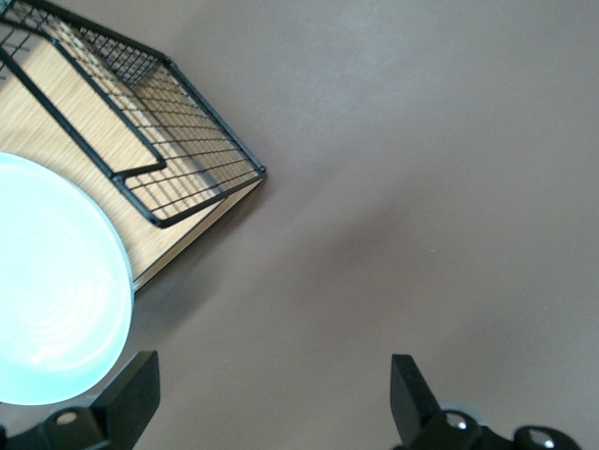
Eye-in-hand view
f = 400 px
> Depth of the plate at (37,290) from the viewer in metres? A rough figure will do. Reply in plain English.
In camera coordinates, the plate at (37,290) has a depth of 0.29 m.
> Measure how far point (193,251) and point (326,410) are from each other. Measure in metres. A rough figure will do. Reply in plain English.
The real-world distance between point (193,251) and point (326,410) is approximately 0.25 m.
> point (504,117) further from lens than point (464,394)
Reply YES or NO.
NO
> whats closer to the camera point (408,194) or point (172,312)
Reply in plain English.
Looking at point (408,194) and point (172,312), what sits nearer the lens is point (408,194).
